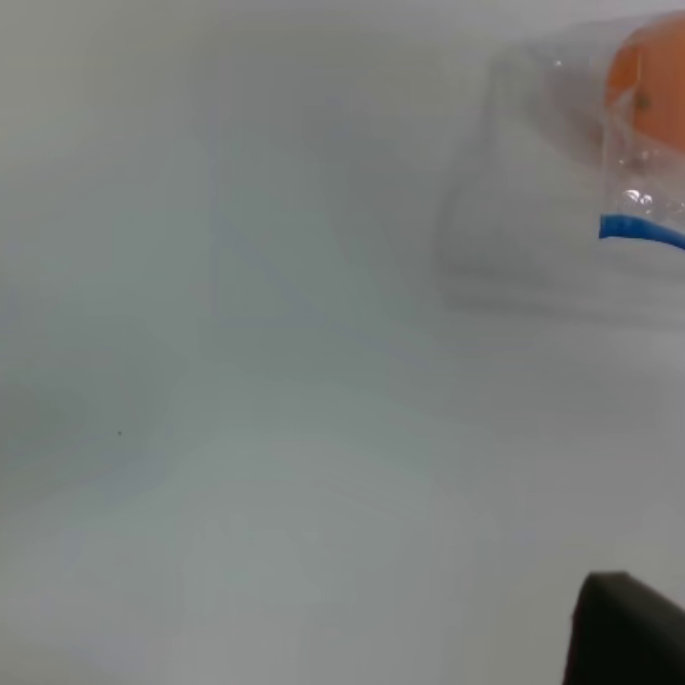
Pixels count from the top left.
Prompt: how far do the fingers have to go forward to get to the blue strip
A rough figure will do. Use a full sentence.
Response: The remaining forward travel before the fingers are even with the blue strip is 35 cm.

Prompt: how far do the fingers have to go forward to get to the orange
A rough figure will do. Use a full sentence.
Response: The remaining forward travel before the fingers are even with the orange is 36 cm.

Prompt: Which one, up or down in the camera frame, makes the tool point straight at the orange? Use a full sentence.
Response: To line up on the orange, the camera view shows the gripper should go up.

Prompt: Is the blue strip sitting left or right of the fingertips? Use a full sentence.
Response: Relative to my fingers, the blue strip is on my right.

